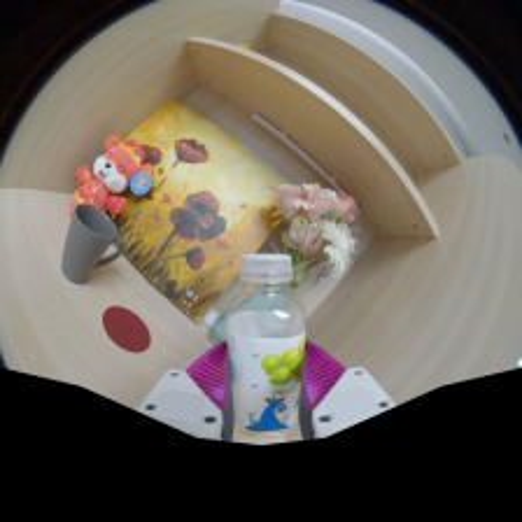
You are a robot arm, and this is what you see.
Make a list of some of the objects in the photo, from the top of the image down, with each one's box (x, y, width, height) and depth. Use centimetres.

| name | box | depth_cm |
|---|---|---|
| wooden shelf | [189, 37, 249, 201] | 34.6 |
| poppy flower painting | [119, 103, 168, 221] | 44.5 |
| red plush toy | [70, 135, 91, 84] | 30.3 |
| pink and white flowers | [275, 184, 84, 103] | 38.0 |
| red coaster | [103, 305, 48, 47] | 25.0 |

